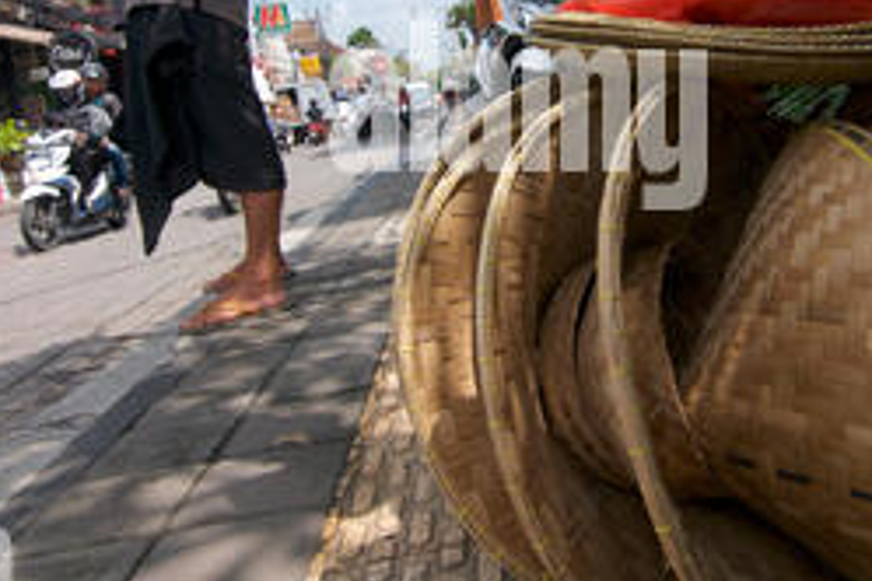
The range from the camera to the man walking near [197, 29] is 2.2 m.
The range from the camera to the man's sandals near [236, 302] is 2.3 m.
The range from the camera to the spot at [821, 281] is 0.8 m.
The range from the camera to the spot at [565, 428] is 0.9 m.
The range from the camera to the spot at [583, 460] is 0.9 m.
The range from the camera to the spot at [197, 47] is 2.2 m.
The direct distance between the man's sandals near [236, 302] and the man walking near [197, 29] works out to 0.7 m.
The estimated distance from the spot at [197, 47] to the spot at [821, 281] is 1.8 m.
